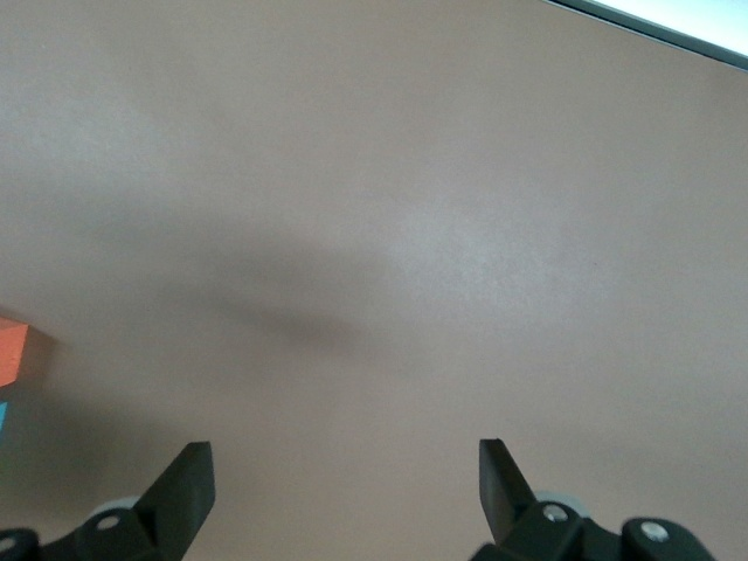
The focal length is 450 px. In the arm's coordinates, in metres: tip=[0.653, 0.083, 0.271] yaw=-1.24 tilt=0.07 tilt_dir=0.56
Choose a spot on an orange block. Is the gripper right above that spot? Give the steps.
Orange block: at (14, 332)
Going straight down, the gripper lands at: (367, 329)
Gap right in the picture ≈ -0.333 m
Gap up in the picture ≈ 0.004 m
Picture right, in the arm's axes = (cos(yaw), sin(yaw)) = (cos(-1.24), sin(-1.24)) = (0.325, -0.946)
Picture up, in the arm's axes = (-sin(yaw), cos(yaw)) = (0.946, 0.325)
Move = gap right × picture right + gap up × picture up = -0.333 × (0.325, -0.946) + 0.004 × (0.946, 0.325) = (-0.104, 0.316) m
Goal = tip + move = (0.653, 0.083) + (-0.104, 0.316) = (0.549, 0.399) m
Distance to move = √((-0.104)² + 0.316²) = 0.333 m
Lined up (within 0.02 m)? 0.333 ≥ 0.02, so no
